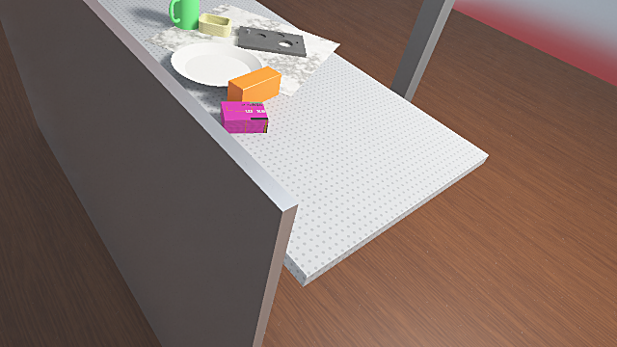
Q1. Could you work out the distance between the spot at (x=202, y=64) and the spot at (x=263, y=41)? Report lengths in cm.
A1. around 23.1 centimetres

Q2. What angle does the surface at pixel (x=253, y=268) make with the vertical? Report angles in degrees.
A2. around 0°

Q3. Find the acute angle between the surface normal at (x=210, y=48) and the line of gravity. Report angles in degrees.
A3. around 34°

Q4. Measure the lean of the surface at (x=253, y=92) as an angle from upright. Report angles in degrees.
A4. around 1°

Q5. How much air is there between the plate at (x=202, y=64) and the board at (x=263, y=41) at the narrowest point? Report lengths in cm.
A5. around 4.4 centimetres

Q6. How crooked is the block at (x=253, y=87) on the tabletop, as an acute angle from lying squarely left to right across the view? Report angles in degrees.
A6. around 52°

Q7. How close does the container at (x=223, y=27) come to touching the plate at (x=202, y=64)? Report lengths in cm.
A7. around 9.2 centimetres

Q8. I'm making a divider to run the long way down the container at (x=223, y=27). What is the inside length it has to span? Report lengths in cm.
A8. around 7.6 centimetres

